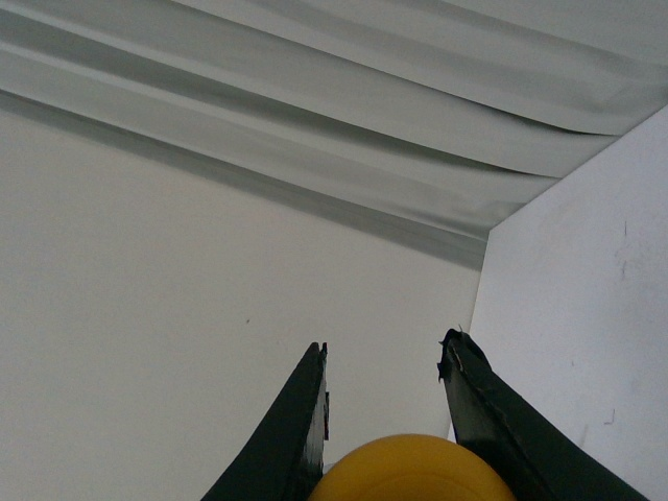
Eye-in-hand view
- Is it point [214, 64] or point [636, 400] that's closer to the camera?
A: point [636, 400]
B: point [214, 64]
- A
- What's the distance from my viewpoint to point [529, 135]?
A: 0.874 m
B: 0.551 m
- B
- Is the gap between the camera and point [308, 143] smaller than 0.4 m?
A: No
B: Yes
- A
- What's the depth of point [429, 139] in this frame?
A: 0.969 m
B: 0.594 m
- B
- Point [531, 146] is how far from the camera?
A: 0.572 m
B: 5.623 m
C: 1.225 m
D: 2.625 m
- A
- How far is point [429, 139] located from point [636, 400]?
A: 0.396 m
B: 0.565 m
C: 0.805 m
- A
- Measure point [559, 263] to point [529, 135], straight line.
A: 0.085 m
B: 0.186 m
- B
